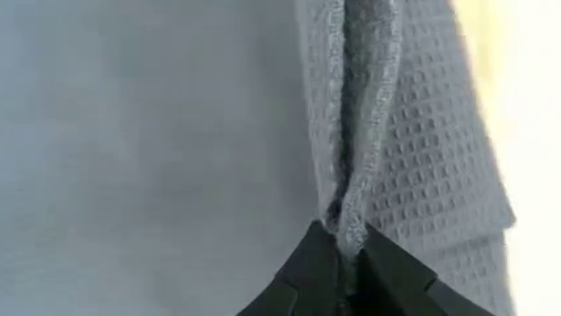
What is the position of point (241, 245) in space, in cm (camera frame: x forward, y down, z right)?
(19.6, 4.1, -1.8)

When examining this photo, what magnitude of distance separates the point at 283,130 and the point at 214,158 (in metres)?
0.035

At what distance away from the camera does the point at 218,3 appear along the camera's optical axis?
20.9 cm

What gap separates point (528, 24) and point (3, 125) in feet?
0.841

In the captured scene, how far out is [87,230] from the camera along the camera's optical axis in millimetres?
199

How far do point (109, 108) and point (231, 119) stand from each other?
0.194 feet

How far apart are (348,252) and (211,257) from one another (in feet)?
0.396

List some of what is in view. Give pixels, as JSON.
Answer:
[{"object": "towel", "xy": [393, 127]}]

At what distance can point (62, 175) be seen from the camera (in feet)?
0.663

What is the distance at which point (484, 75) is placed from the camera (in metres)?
0.199

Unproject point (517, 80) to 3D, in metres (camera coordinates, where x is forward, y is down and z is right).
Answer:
(0.198, -0.037, 0.112)

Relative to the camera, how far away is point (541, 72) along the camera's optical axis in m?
0.198

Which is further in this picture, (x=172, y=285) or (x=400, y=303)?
(x=172, y=285)

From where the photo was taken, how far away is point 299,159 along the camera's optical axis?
198mm

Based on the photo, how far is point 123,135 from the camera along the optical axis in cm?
20.4

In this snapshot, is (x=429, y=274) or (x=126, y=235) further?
(x=126, y=235)

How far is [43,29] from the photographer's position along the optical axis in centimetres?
21.1

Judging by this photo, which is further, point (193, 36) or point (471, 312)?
point (193, 36)
